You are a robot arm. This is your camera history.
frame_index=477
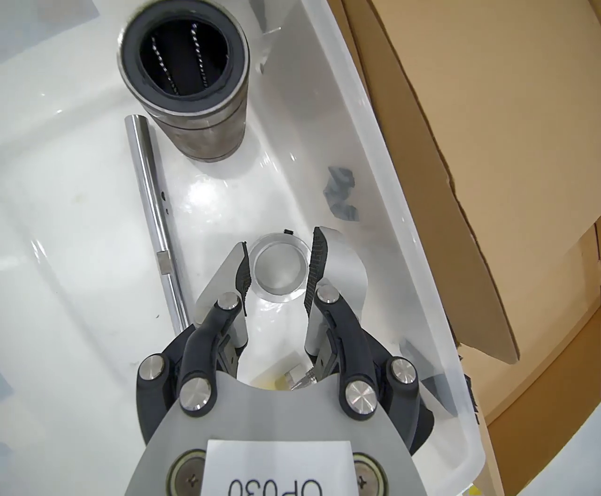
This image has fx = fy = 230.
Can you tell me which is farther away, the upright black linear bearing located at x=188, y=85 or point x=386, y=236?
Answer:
the upright black linear bearing located at x=188, y=85
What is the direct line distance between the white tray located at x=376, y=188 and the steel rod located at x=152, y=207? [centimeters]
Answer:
roughly 13.8 cm
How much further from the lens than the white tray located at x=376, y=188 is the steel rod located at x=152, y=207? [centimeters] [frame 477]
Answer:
roughly 6.6 cm
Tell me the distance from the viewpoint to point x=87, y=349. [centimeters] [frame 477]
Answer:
roughly 15.6 cm
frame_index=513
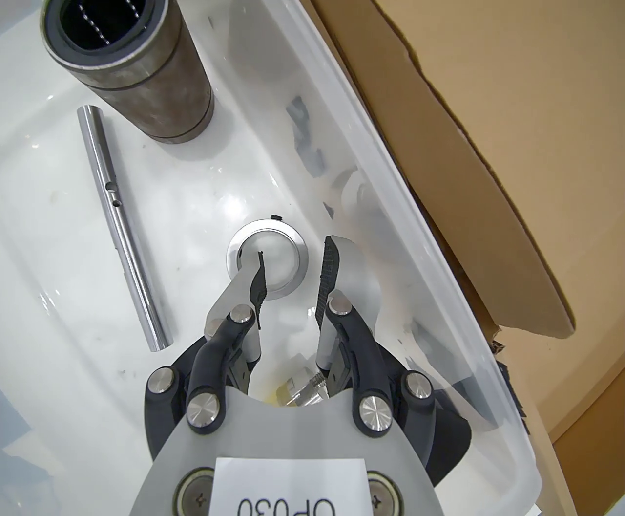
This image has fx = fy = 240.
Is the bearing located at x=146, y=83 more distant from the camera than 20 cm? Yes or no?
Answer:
no
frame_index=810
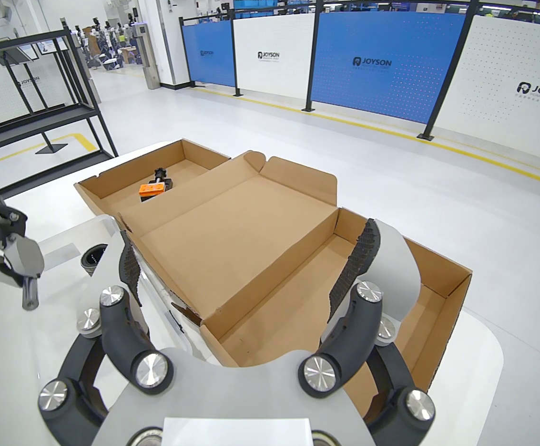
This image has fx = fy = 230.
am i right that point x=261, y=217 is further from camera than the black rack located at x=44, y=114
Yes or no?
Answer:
no
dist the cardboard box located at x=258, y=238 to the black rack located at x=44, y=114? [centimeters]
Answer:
roughly 195.6 cm
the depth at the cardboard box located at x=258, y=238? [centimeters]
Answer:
roughly 38.2 cm
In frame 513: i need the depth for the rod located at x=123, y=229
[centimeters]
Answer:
roughly 14.5 cm
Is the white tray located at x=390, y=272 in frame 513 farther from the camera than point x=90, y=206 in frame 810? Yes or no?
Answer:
no
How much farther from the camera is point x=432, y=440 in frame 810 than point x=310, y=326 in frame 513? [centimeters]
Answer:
9.3 cm
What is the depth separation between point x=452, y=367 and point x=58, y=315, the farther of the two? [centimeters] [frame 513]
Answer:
roughly 6.5 cm
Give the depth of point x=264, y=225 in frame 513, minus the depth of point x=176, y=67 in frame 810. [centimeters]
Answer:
-410.5 cm
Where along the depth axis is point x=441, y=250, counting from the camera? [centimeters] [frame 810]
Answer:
roughly 140.5 cm
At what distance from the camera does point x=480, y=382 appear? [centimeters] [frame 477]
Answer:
roughly 22.5 cm
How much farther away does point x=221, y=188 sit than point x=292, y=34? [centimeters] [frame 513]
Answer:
roughly 9.0 cm
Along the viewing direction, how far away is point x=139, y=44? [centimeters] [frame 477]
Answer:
roughly 8.4 cm
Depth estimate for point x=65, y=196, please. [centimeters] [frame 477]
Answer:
roughly 14.4 cm
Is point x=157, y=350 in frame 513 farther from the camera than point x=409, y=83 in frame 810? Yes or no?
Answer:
no
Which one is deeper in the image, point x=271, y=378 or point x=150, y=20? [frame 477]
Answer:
point x=271, y=378
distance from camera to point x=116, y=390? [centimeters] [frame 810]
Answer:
roughly 26.6 cm
